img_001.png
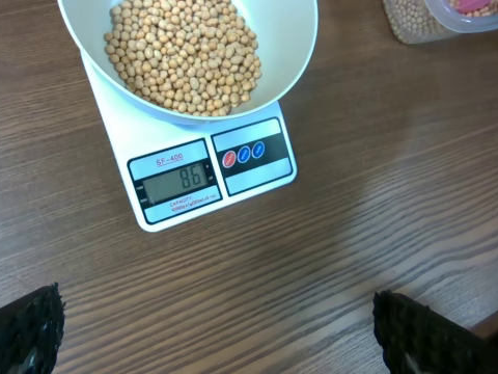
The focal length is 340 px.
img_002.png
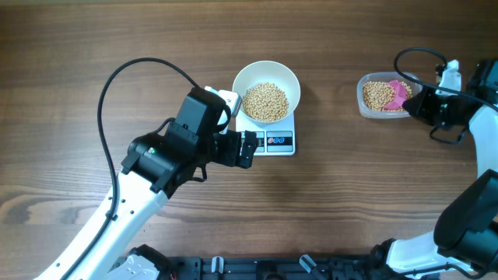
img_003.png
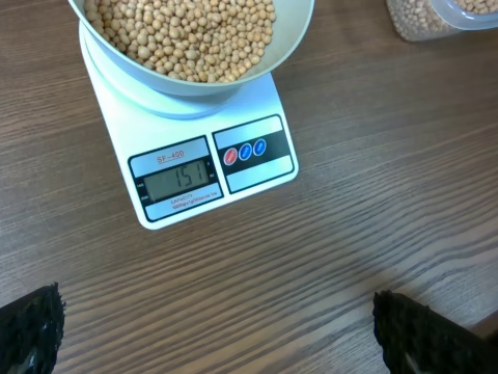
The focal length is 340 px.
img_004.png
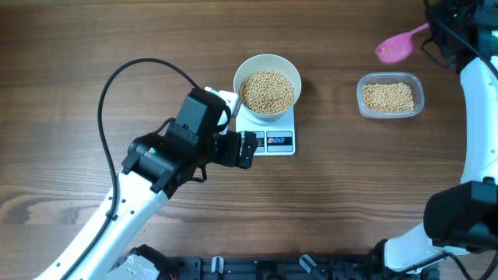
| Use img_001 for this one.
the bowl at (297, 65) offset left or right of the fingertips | Right: 5 cm. |
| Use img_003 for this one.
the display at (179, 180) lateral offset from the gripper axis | Left: 4 cm. |
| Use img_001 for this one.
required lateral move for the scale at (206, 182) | Left. |
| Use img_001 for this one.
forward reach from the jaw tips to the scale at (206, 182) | 19 cm. |
